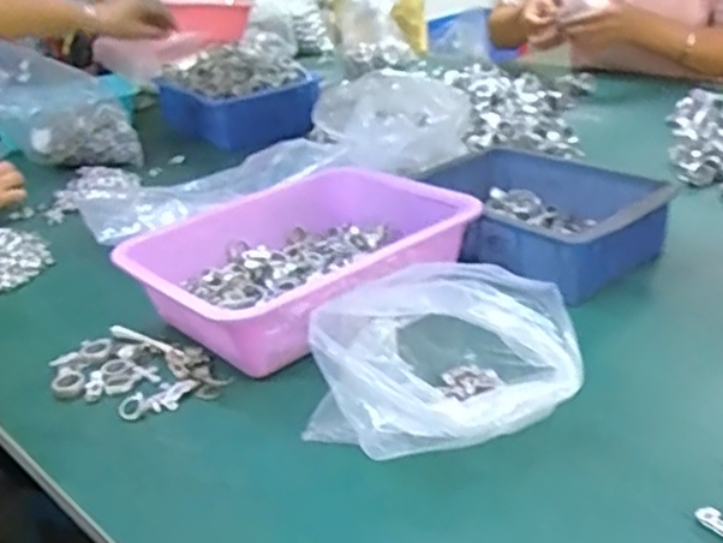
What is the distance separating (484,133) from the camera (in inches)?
43.01

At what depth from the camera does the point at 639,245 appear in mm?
743

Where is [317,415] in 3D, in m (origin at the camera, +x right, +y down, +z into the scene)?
(-0.032, 0.105, 0.563)

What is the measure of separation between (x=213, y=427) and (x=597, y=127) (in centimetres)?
79.9

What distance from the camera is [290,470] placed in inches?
21.99

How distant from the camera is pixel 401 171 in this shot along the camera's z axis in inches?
35.07

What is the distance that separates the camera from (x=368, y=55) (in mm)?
1587

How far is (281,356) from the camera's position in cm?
63.4

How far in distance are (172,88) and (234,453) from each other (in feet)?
3.141

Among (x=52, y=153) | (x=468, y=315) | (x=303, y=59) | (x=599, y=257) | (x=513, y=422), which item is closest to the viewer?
(x=513, y=422)

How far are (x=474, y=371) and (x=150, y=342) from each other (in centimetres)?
29.2

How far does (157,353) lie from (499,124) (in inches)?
24.54

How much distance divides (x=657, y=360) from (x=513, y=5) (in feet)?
3.491

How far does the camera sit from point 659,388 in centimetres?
58.6

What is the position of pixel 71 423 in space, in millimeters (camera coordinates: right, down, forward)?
(-230, 120, 612)

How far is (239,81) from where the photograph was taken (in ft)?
4.223

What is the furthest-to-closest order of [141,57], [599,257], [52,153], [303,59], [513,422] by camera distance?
[303,59]
[141,57]
[52,153]
[599,257]
[513,422]

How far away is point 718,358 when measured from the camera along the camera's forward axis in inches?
24.10

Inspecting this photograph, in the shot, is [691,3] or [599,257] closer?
[599,257]

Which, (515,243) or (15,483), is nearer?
(515,243)

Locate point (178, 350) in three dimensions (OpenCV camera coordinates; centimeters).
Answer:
(-16.1, 6.9, 68.1)

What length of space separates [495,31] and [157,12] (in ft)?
2.277

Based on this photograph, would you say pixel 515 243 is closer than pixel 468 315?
No
